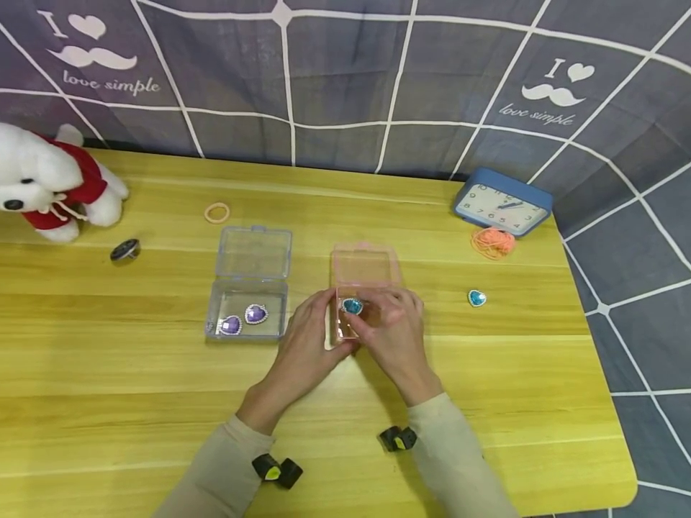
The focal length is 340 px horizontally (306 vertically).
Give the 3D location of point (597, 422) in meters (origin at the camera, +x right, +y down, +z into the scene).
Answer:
(0.381, 0.274, 0.503)

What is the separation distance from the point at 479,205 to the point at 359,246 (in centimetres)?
23.6

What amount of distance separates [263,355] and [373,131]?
0.42 meters

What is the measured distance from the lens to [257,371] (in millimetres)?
462

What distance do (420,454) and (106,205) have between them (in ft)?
1.79

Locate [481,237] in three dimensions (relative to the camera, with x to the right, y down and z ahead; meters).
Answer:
(0.245, -0.042, 0.608)

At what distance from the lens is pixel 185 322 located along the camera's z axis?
48.4 centimetres

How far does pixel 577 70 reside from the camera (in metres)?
0.47

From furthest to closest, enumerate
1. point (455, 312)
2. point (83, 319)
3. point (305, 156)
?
1. point (305, 156)
2. point (455, 312)
3. point (83, 319)

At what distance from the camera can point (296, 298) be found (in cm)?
53.5

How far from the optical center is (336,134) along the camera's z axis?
56.8 centimetres

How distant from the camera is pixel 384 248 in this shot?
571mm

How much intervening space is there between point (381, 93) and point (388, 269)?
0.30 meters

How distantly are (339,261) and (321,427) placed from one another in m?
0.26

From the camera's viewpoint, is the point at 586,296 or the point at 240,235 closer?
the point at 240,235

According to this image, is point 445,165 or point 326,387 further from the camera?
point 445,165

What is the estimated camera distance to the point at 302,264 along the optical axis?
550 mm

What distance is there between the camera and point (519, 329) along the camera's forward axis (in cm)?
55.9

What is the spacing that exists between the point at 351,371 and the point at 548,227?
1.615 ft

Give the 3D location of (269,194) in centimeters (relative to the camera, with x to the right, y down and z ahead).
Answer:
(-13.1, -12.3, 60.4)

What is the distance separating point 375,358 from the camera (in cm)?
42.8

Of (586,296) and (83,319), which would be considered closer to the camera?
(83,319)

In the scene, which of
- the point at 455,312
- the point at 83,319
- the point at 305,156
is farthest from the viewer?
the point at 305,156
